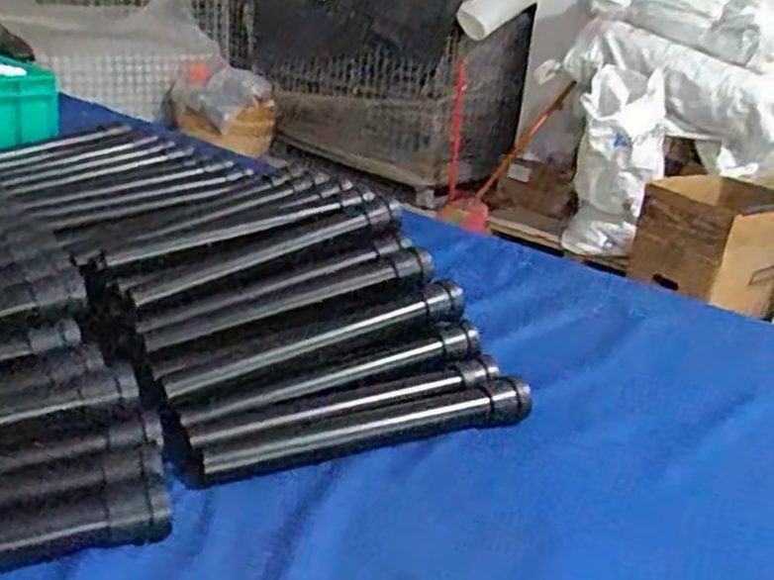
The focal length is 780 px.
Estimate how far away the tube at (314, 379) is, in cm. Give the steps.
Endpoints: (182, 412), (478, 335)
True size ≈ 22.9 cm
Apparent size = √((478 - 182)² + (412 - 335)²) = 306 px
Distance = focal length · true size / apparent size = 780 · 22.9 / 306 = 58.4 cm
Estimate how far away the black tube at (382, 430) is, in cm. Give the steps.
Endpoints: (201, 461), (532, 395)
True size ≈ 23.3 cm
Apparent size = √((532 - 201)² + (461 - 395)²) = 338 px
Distance = focal length · true size / apparent size = 780 · 23.3 / 338 = 53.8 cm
